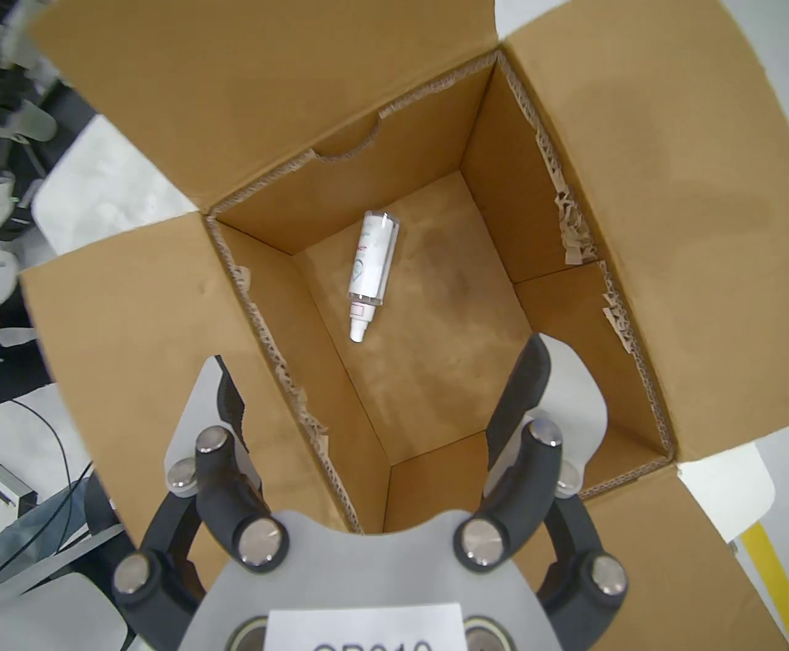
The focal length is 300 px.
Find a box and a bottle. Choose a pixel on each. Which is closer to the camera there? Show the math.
Box: pixel (616, 184), depth: about 16.4 cm
Bottle: pixel (372, 270), depth: about 32.2 cm
Depths: 16.4 < 32.2
Closer to the camera: box
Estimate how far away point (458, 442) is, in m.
0.364
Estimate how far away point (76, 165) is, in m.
0.395
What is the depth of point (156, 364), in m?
0.207
